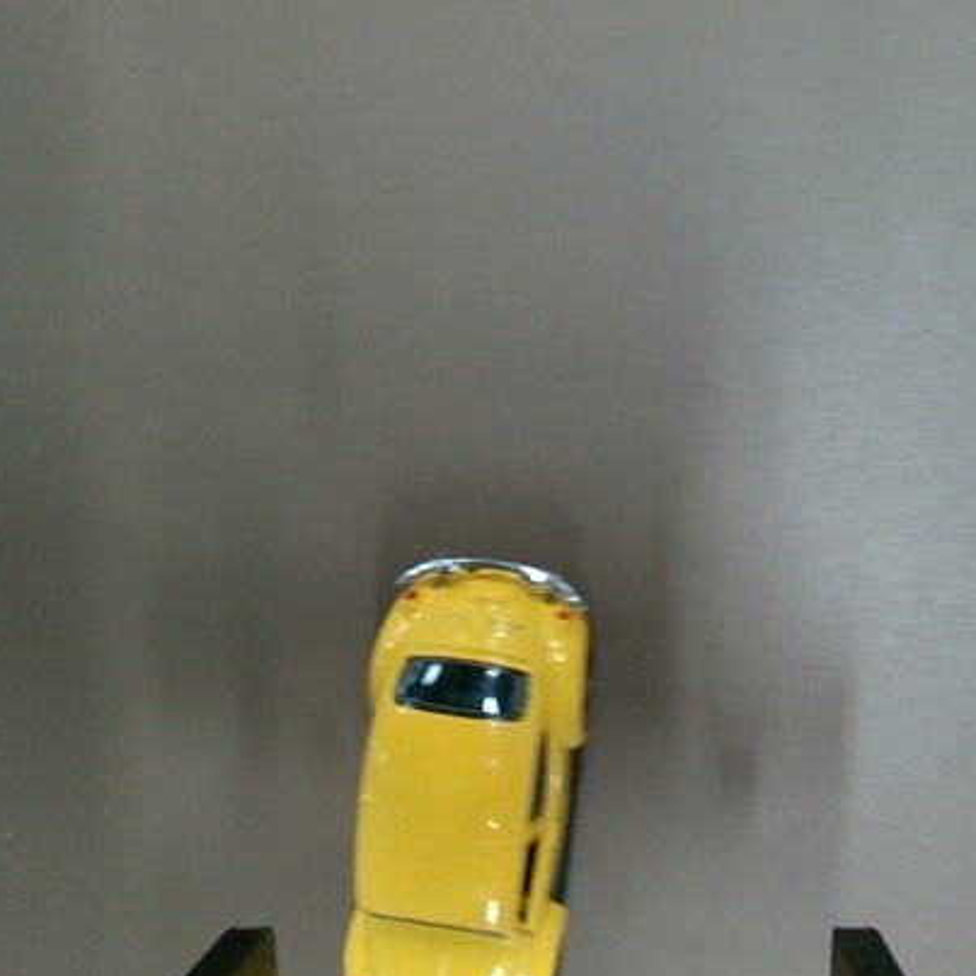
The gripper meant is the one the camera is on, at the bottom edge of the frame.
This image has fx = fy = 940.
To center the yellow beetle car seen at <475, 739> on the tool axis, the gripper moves 1.7 centimeters to the left and 3.2 centimeters up.
